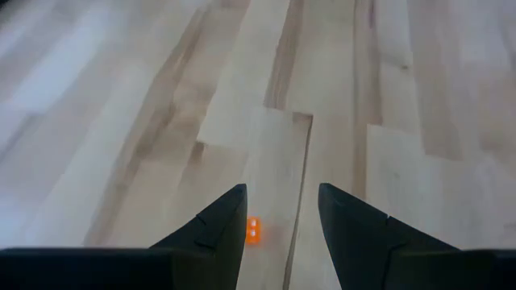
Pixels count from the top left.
Prompt: camera view, up or down, to get the fingers pointed at the tiny orange cube
Format: JSON
Response: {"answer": "down"}

Prompt: Which way, and how far, should the hand shift sideways to be centered on the tiny orange cube (inches)? Format: JSON Positive means right.
Response: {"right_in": -0.6}

Prompt: Distance from the jaw tips to the tiny orange cube along the approach axis (inches)? Format: JSON
Response: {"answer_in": 1.8}

